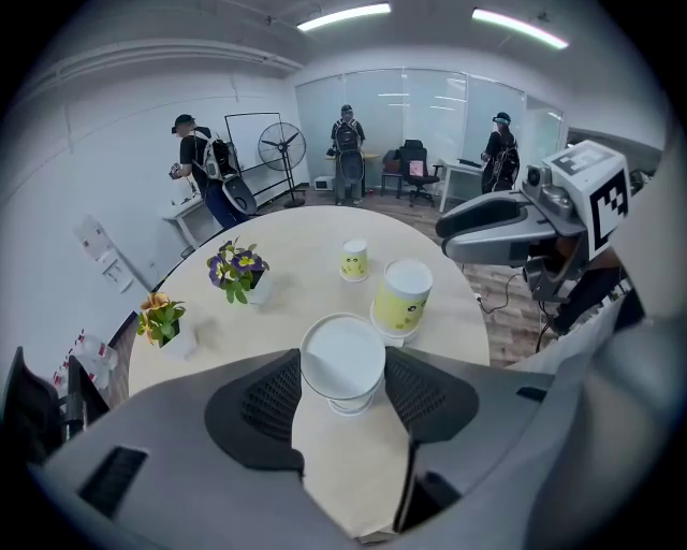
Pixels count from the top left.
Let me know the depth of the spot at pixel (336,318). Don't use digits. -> Ten centimetres.
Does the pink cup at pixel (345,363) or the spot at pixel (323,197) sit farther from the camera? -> The spot at pixel (323,197).
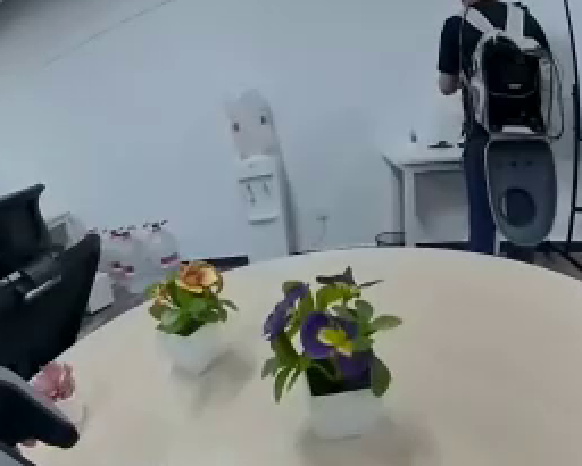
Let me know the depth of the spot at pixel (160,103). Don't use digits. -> Two hundred fifty-one centimetres.
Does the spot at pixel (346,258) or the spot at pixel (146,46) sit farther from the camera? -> The spot at pixel (146,46).
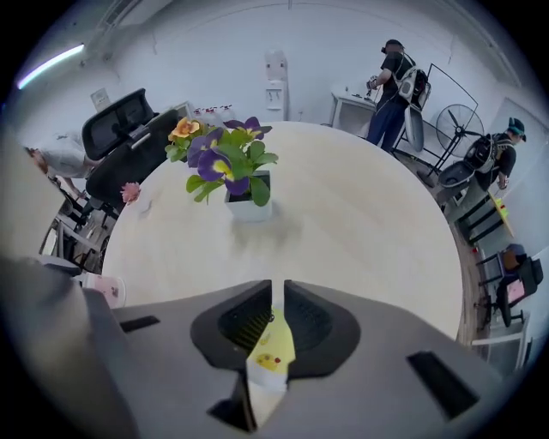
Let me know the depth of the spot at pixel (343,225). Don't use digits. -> Twenty-two centimetres.
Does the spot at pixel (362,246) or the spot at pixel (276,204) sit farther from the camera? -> The spot at pixel (276,204).
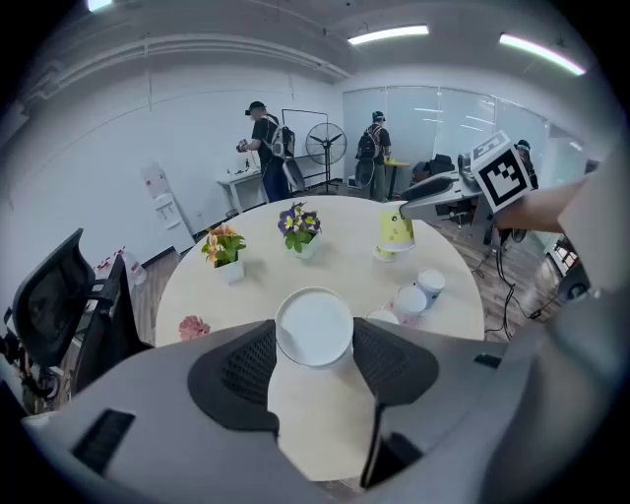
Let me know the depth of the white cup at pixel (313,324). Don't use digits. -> Nine centimetres.
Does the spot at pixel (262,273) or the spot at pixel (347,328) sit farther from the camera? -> The spot at pixel (262,273).
